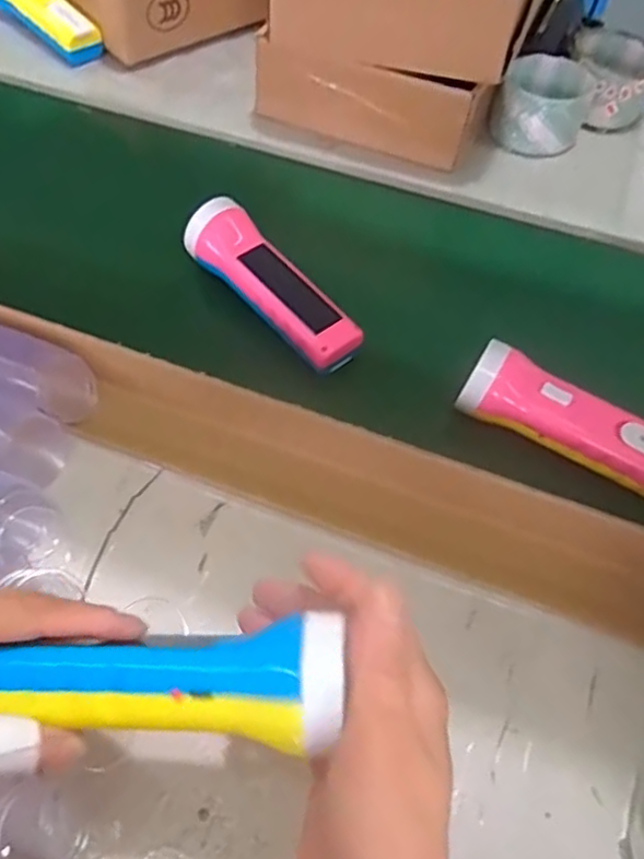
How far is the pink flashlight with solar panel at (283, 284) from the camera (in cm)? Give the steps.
Endpoints: (195, 211), (346, 362)
Physical size ≈ 16.3 cm
Size in pixels = √((346 - 195)² + (362 - 211)²) = 214 px
Focal length ≈ 670 px
Depth = focal length · physical size / size in pixels = 670 · 16.3 / 214 = 51.0 cm
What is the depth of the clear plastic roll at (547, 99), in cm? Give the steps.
Endpoints: (492, 105), (590, 105)
Physical size ≈ 9.2 cm
Size in pixels = 590 - 492 = 98 px
Depth = focal length · physical size / size in pixels = 670 · 9.2 / 98 = 62.9 cm
